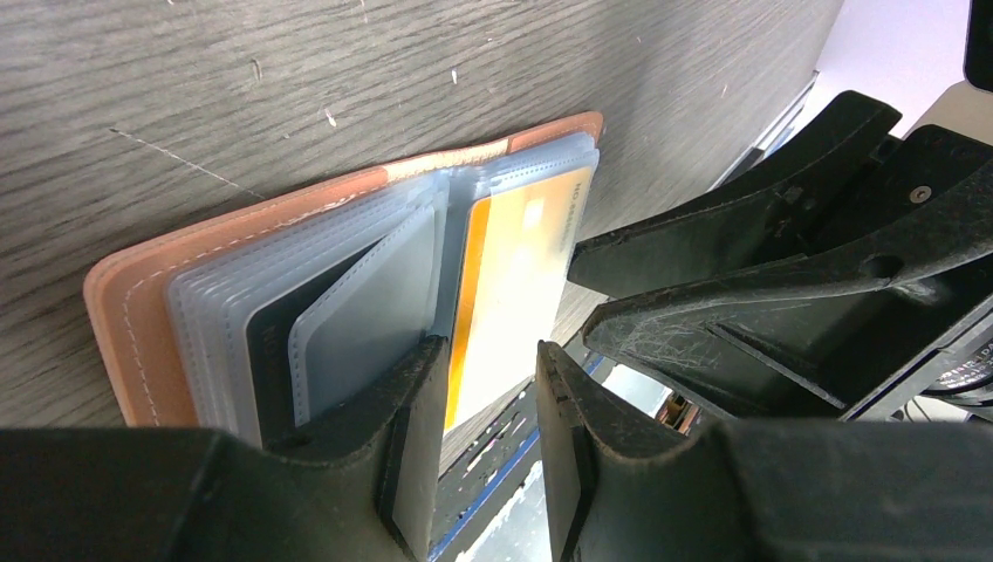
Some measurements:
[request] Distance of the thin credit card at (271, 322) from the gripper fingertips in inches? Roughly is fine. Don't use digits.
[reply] three inches
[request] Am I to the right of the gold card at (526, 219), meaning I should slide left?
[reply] nope
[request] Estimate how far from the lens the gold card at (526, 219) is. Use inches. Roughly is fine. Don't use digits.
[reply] six inches
